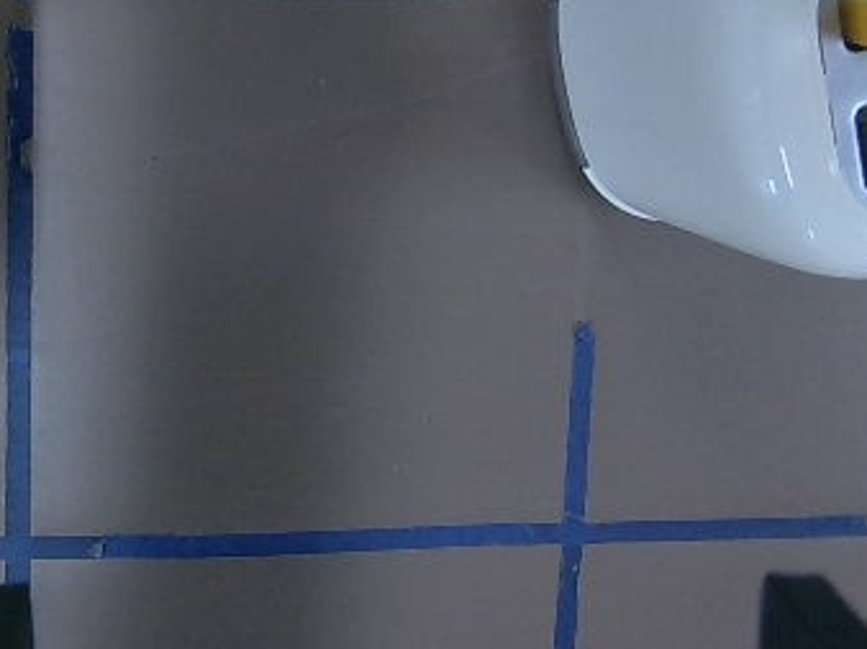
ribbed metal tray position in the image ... not in this picture
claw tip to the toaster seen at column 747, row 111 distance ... 22.9 centimeters
